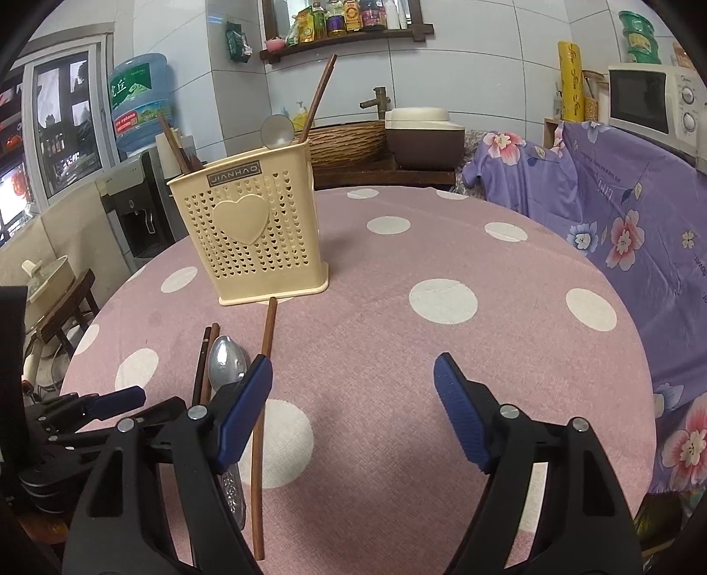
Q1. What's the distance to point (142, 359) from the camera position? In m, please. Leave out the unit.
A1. 0.230

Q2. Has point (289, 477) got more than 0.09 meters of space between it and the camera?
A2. yes

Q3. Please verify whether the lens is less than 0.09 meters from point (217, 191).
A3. no

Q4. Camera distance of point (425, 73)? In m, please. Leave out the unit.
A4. 0.864

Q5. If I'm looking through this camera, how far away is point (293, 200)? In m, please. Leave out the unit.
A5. 0.232

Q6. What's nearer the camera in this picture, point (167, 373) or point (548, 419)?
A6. point (548, 419)

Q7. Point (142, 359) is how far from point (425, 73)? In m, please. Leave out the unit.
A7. 1.295

